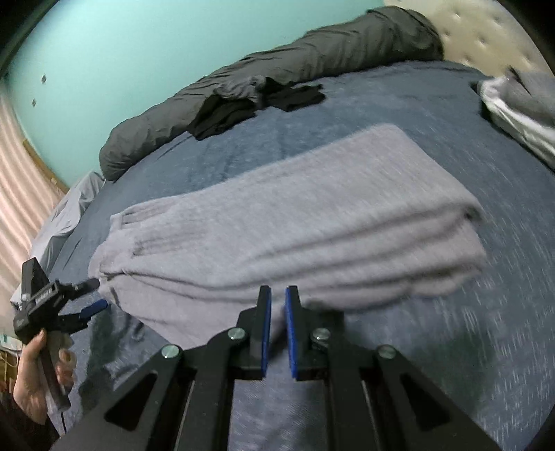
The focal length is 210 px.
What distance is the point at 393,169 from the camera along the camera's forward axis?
0.615 ft

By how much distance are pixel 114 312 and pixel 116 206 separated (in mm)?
472

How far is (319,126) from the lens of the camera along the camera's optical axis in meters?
0.376

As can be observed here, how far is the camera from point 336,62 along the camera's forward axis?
558mm

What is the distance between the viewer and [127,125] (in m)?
0.757

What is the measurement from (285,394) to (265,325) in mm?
84

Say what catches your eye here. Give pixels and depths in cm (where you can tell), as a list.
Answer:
- teal wall [139,45]
- striped curtain [24,180]
- dark rolled duvet [277,59]: 60.9 cm

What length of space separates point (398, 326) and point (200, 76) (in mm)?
1197

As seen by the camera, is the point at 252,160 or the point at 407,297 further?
the point at 252,160

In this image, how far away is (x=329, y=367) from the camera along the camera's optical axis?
0.062 metres

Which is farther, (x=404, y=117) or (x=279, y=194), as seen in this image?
(x=404, y=117)

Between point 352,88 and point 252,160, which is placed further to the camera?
point 352,88

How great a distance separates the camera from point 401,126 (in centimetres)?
28.2

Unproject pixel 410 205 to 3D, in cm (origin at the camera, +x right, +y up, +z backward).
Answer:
(10.2, 2.4, -14.2)

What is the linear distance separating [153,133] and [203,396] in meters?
0.998

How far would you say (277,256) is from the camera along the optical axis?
0.179m

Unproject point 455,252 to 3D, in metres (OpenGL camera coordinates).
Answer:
(0.128, -0.012, -0.114)

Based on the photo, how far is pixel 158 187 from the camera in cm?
46.9
